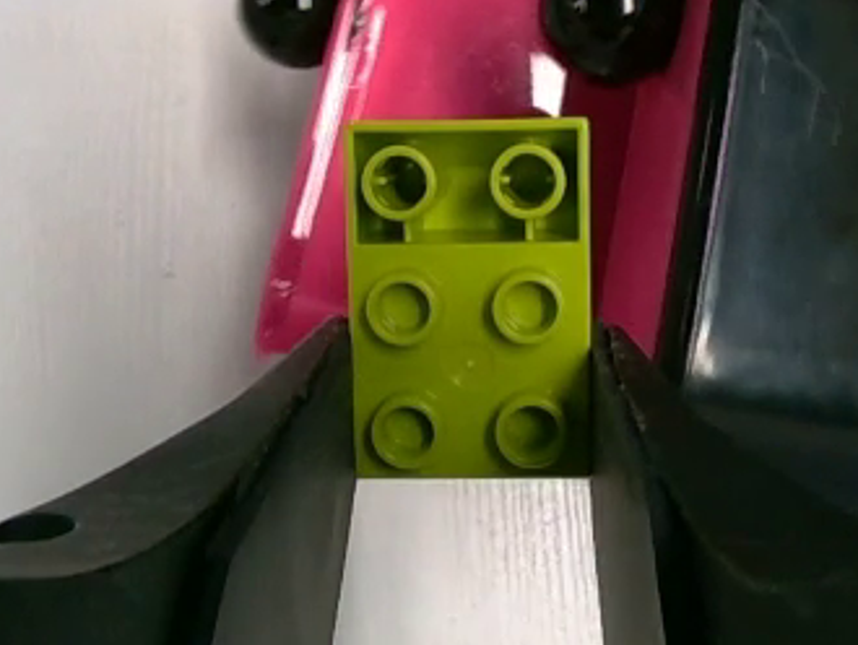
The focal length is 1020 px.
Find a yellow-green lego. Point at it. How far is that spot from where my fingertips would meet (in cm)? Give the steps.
Where the fingertips would meet: at (477, 347), depth ~ 14.9 cm
Yellow-green lego: at (471, 310), depth ~ 13.7 cm
Forward = object depth - fingertip depth = 13.7 - 14.9 = -1.2 cm
Right of the fingertips ~ 0.0 cm
Down from the fingertips ~ -0.6 cm
Straight-line distance = sqrt(forward**2 + right**2 + down**2) = sqrt((-1.2)**2 + 0.0**2 + (-0.6)**2) = 1.3 cm
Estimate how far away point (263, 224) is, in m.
0.345
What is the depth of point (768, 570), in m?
0.064
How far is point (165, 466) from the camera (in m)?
0.091
